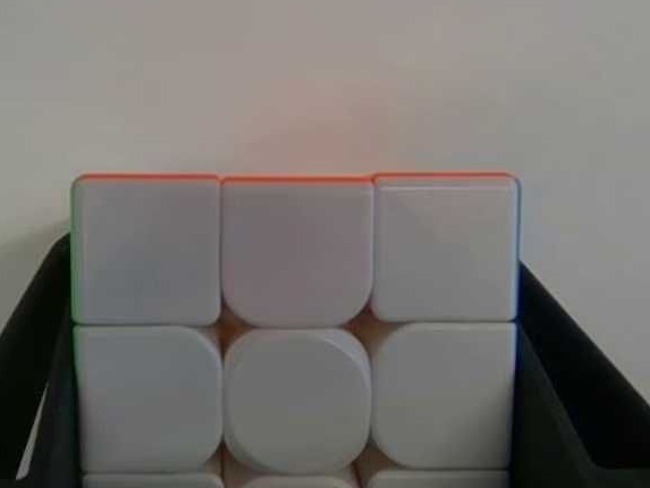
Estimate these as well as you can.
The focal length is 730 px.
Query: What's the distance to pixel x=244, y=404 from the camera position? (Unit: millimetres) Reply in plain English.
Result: Pixel x=244, y=404 sits 100mm from the camera.
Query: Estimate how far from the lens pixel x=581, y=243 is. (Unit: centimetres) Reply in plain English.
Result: The estimated depth of pixel x=581, y=243 from the camera is 16.6cm.
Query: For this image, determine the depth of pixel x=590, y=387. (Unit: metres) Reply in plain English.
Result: The z-distance from the camera to pixel x=590, y=387 is 0.104m.
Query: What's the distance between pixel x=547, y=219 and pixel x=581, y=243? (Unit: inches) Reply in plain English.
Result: Measured in 3D, the distance from pixel x=547, y=219 to pixel x=581, y=243 is 0.4in.
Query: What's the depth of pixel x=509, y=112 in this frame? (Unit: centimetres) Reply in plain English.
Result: Pixel x=509, y=112 is at a depth of 16.3cm.
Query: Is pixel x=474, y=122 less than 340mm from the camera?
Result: yes
